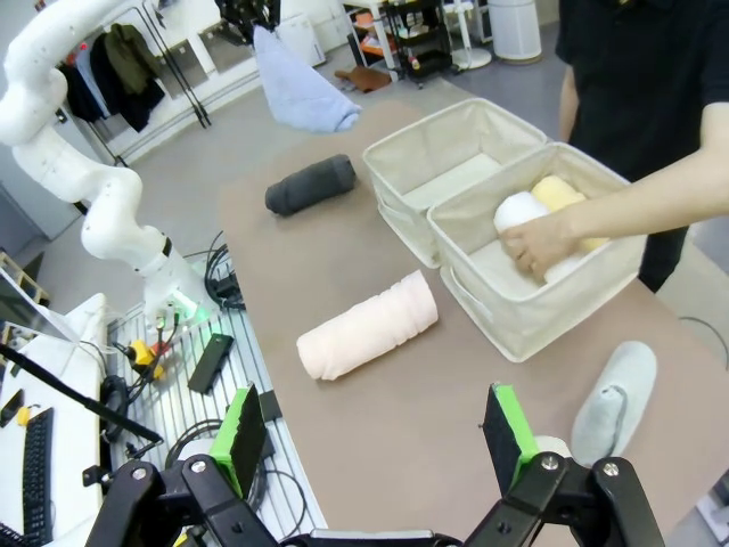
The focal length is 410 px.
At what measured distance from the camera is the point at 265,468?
717 millimetres

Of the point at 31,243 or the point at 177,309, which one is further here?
the point at 31,243

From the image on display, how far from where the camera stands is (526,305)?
46.2 cm

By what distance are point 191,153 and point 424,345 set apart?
3474 millimetres

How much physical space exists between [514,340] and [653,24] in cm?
51.5

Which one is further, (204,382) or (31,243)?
(31,243)

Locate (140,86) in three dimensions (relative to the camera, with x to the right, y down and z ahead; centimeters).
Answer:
(-217.2, -189.5, 328.5)

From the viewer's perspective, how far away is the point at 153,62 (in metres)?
3.258

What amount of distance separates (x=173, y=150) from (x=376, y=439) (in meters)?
3.888

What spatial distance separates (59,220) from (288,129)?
284.9 cm

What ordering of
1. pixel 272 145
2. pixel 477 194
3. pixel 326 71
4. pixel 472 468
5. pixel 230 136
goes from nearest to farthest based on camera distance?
pixel 472 468, pixel 477 194, pixel 272 145, pixel 230 136, pixel 326 71

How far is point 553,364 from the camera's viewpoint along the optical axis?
1.774 ft

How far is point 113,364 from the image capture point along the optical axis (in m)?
0.990

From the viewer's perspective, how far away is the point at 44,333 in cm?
81.0

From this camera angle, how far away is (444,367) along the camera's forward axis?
1.937ft

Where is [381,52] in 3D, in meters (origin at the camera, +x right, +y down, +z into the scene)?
(0.129, -1.892, 3.070)

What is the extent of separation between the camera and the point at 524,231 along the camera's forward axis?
0.559m

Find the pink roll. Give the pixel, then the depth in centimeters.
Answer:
(367, 326), 59.0 centimeters
